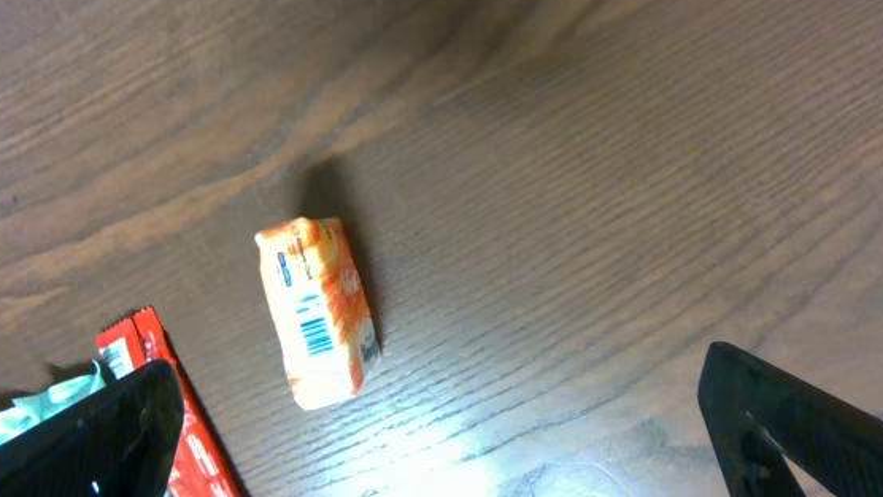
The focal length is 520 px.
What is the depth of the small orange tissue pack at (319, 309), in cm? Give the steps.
Actual size ≈ 7.4 cm
Endpoints: (296, 219), (342, 399)
Size in pixels = √((342 − 296)² + (399 − 219)²) = 186 px
Distance = focal length × actual size / size in pixels = 520 × 7.4 / 186 = 20.7 cm
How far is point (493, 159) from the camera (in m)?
0.252
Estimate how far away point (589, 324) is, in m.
0.246
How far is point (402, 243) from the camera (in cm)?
25.4
